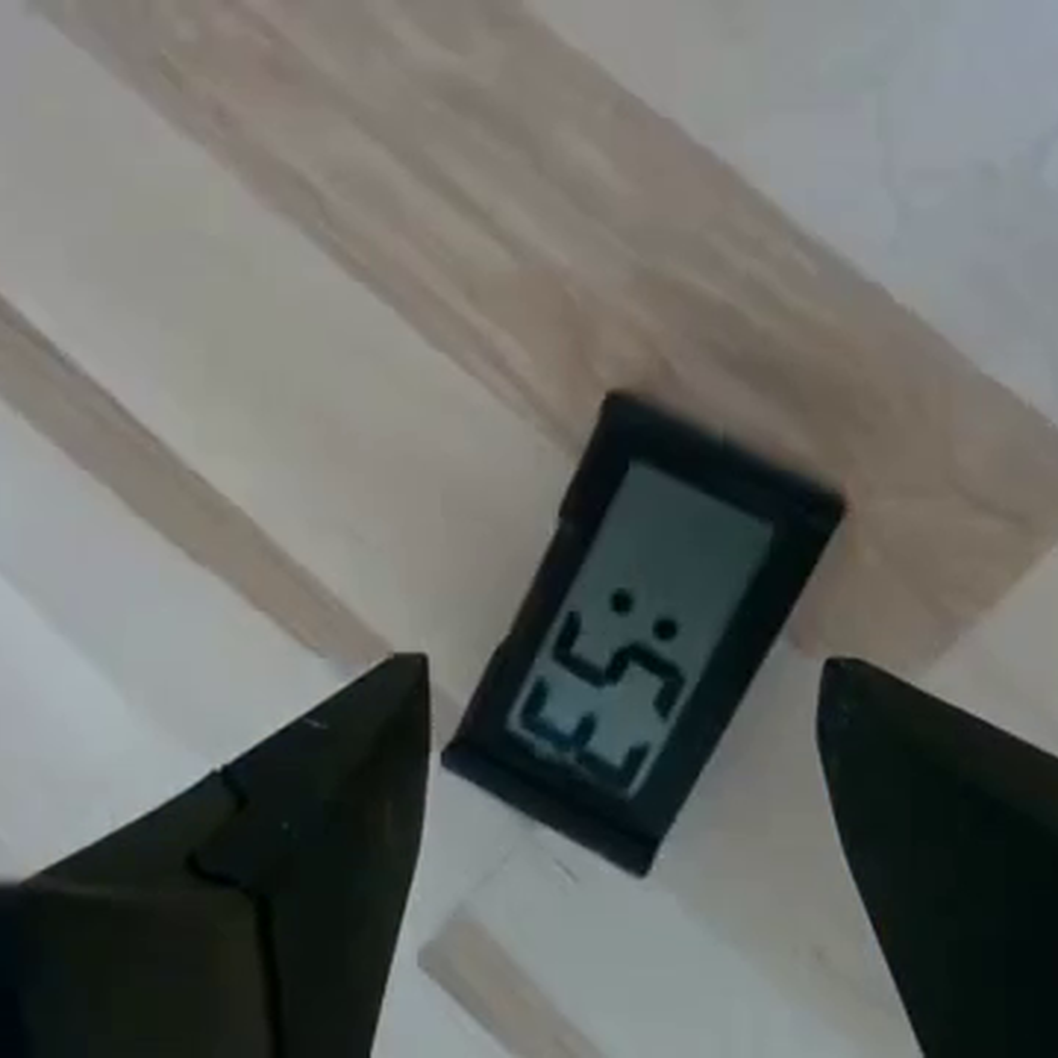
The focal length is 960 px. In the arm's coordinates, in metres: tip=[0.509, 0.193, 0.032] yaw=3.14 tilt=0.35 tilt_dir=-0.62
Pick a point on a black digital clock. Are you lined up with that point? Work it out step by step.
Black digital clock: pixel (695, 530)
Where the gripper would land: (662, 636)
Offset right in the image ~ 0.004 m
Offset up in the image ~ 0.016 m
Image right, in the arm's axes = (cos(yaw), sin(yaw)) = (cos(3.14), sin(3.14)) = (-1.000, 0.002)
Image up, in the arm's axes = (-sin(yaw), cos(yaw)) = (-0.002, -1.000)
Move = offset right * image right + offset up * image up = 0.004 * (-1.000, 0.002) + 0.016 * (-0.002, -1.000) = (-0.004, -0.016) m
New position = tip + move = (0.509, 0.193) + (-0.004, -0.016) = (0.505, 0.177) m
Length of the move = sqrt((-0.004)**2 + (-0.016)**2) = 0.016 m
Lined up (within 0.02 m)? 0.016 < 0.02, so yes
